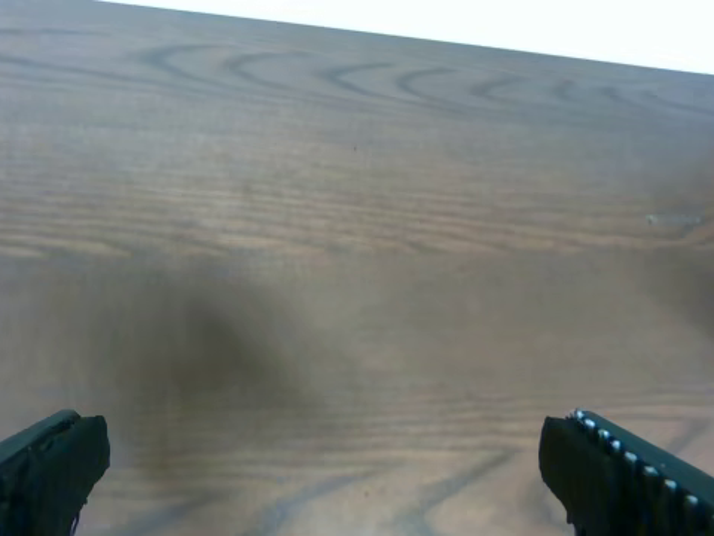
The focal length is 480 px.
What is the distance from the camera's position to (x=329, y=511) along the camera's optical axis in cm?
31.3

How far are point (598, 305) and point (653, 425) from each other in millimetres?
114

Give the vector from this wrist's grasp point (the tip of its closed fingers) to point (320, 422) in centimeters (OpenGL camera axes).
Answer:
(-2.0, -7.6, -24.9)

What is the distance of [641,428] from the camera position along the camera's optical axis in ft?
1.363

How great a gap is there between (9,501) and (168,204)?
37.2cm

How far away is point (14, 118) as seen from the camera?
1.351 ft

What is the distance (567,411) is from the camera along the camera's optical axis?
1.328ft

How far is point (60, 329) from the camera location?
0.326m

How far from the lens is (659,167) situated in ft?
2.102

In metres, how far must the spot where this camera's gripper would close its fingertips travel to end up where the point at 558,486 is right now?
0.045

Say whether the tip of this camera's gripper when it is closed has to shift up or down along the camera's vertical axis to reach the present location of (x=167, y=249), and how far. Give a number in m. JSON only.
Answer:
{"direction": "up", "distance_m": 0.049}

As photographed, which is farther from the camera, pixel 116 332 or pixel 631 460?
pixel 116 332

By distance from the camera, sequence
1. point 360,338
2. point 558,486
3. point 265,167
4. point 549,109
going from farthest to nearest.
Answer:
point 549,109, point 265,167, point 360,338, point 558,486

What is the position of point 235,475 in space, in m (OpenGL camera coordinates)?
(-0.079, -0.135, -0.309)

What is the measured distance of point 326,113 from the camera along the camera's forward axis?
0.525 m

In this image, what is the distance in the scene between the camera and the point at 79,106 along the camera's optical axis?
43.8 cm

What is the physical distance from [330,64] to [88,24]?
10.61 inches

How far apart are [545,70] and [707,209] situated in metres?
0.277

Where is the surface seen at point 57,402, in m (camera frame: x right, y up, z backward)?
(-0.195, -0.088, -0.301)

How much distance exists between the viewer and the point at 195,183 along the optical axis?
0.427 m

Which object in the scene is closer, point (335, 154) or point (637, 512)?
point (637, 512)

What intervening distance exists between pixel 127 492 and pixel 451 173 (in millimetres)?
416

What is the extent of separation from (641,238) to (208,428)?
49.5 centimetres

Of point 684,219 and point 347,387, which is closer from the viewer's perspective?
point 347,387

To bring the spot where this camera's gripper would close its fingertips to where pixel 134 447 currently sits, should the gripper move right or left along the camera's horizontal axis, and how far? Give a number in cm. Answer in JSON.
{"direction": "left", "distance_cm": 13.6}

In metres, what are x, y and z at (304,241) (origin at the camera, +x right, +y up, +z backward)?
(-0.047, 0.023, -0.425)

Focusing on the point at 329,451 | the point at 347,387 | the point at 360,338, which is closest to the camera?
the point at 329,451
